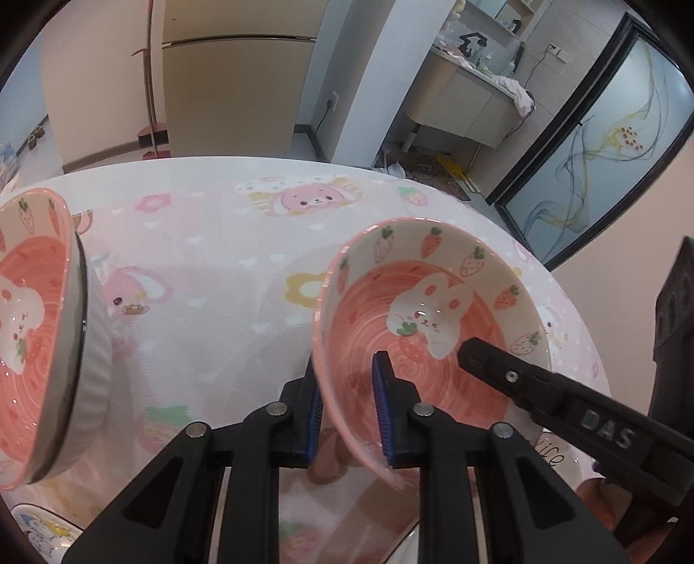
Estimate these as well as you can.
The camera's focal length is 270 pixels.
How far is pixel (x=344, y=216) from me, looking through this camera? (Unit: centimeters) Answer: roughly 19.7 centimeters
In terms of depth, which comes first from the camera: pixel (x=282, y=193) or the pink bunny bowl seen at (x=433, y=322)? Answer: the pink bunny bowl seen at (x=433, y=322)
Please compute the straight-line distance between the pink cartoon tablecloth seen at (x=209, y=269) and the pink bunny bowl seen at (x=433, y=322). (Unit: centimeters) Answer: roughly 13.8 centimeters
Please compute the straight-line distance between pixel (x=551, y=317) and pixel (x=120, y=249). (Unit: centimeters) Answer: roughly 39.3 centimeters
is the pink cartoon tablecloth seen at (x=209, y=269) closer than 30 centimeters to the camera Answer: yes
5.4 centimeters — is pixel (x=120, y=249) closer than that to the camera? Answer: no
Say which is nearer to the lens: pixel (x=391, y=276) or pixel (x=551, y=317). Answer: pixel (x=391, y=276)
